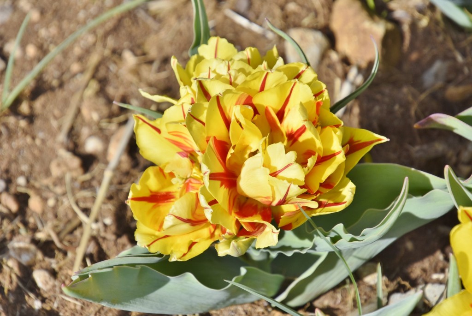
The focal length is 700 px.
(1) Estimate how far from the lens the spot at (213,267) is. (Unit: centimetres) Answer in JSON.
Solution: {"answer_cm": 28.4}
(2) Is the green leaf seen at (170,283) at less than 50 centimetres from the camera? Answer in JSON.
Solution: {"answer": true}
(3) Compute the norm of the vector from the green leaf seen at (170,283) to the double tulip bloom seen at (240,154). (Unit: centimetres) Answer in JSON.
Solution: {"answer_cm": 5.8}
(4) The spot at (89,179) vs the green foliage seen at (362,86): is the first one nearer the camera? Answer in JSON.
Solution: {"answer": false}
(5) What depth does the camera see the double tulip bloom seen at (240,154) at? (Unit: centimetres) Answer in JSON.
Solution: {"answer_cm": 23.8}
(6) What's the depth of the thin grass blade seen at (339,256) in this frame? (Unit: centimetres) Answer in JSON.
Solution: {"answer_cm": 25.4}
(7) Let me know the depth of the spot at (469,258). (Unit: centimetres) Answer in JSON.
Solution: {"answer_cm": 22.9}
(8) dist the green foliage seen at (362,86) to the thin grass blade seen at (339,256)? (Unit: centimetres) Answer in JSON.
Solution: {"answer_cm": 6.4}
